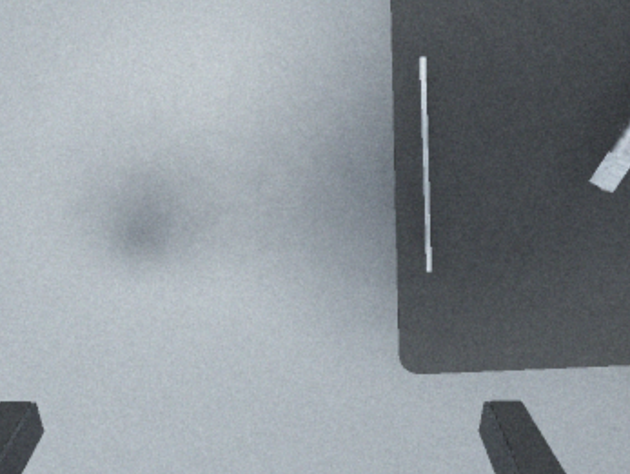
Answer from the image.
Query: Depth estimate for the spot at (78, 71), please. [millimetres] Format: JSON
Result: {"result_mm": 169}
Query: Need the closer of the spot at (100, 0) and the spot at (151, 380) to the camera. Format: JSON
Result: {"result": "spot at (100, 0)"}
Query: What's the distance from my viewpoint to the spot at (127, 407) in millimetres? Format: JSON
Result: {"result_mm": 224}
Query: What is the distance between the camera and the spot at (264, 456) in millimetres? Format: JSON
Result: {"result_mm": 233}
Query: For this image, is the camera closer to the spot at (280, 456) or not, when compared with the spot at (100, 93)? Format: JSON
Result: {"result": false}
